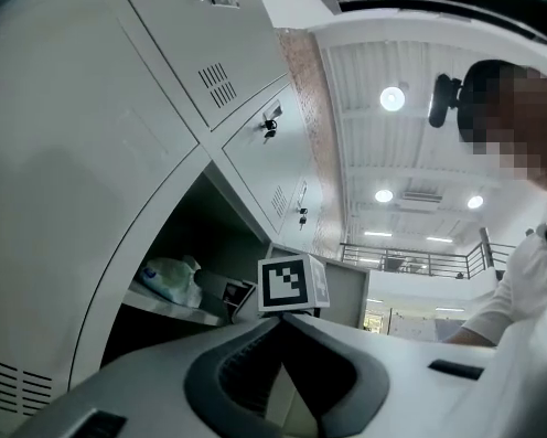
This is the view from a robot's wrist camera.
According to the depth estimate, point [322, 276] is 0.21 m from the camera.
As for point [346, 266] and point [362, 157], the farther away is point [362, 157].
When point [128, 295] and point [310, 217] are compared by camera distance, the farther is point [310, 217].
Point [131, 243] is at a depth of 0.15 m.
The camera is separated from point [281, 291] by 0.18 m.
